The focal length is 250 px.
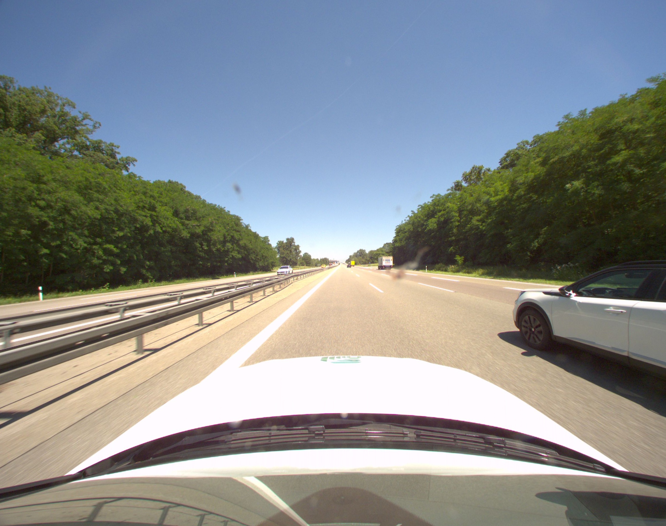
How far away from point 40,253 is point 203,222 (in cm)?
2167

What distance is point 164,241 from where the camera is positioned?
1464 inches

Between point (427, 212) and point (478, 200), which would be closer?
point (478, 200)

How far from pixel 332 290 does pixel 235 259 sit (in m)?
56.0

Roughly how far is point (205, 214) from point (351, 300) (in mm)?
46196

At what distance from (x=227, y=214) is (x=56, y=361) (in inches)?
2339

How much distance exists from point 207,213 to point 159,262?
523 inches

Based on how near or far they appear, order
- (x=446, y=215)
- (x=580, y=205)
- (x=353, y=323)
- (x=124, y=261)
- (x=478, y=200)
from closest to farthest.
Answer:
(x=353, y=323) → (x=580, y=205) → (x=124, y=261) → (x=478, y=200) → (x=446, y=215)

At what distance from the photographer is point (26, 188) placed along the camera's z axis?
788 inches

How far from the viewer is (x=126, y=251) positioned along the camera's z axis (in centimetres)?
3072

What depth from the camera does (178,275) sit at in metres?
45.6

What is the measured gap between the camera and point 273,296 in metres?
12.1

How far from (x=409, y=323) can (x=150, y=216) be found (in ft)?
125

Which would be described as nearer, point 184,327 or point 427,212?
point 184,327

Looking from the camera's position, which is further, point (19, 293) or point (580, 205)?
point (19, 293)

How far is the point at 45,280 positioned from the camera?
25073 mm

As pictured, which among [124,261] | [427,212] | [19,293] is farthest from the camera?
[427,212]

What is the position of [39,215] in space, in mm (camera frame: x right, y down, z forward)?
(-25350, -3893, 21183)

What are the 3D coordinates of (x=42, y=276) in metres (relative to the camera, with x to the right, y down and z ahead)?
(-29.72, 1.55, 25.08)

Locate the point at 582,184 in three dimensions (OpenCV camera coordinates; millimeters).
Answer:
(18213, -5661, 18565)

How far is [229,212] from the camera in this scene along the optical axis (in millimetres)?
61202

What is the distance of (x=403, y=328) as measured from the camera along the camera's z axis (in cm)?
574

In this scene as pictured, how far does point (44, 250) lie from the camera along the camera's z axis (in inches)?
855
